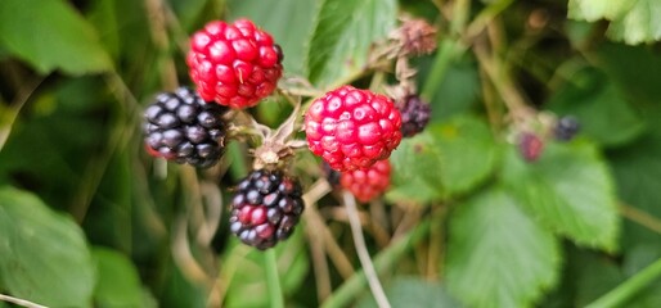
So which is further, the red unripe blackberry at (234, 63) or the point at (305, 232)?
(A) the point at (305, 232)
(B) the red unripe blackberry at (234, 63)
A
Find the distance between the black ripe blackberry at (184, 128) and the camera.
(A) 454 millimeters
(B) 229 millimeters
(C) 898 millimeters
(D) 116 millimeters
B
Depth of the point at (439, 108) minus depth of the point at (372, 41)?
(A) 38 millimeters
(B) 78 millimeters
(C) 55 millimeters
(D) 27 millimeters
C
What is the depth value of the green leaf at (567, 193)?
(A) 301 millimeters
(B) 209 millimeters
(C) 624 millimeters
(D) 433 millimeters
A
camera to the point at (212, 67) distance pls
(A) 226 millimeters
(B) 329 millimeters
A
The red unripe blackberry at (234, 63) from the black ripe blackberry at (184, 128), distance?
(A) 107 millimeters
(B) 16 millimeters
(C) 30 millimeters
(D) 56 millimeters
B
